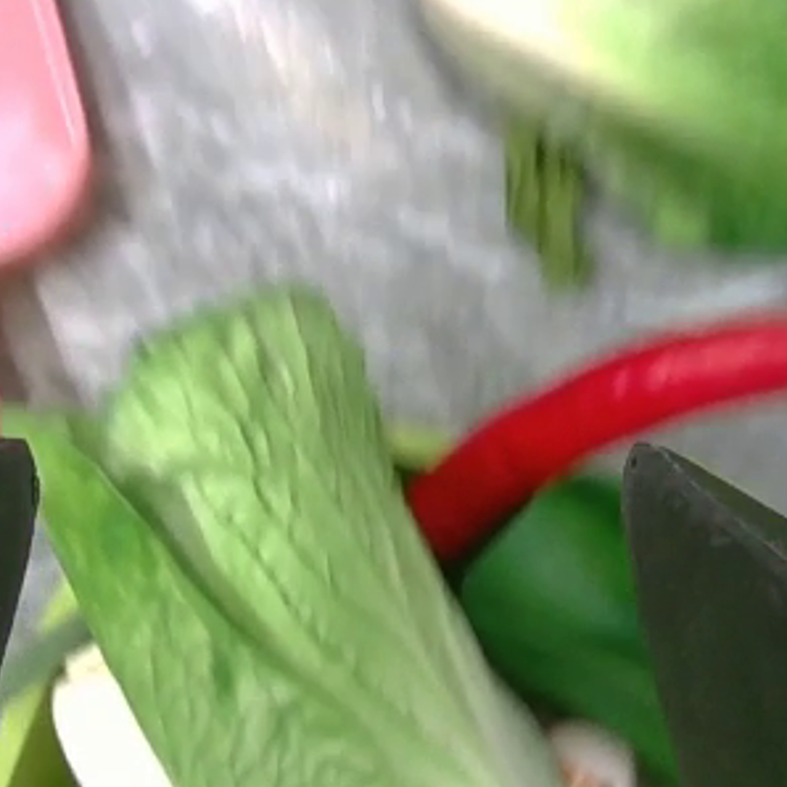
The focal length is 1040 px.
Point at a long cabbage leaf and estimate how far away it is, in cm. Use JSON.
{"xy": [286, 666], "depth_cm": 21.6}
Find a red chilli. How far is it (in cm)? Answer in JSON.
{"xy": [738, 376], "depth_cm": 22.9}
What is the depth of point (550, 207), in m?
0.350
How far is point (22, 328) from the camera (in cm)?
36.7
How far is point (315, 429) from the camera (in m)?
0.226
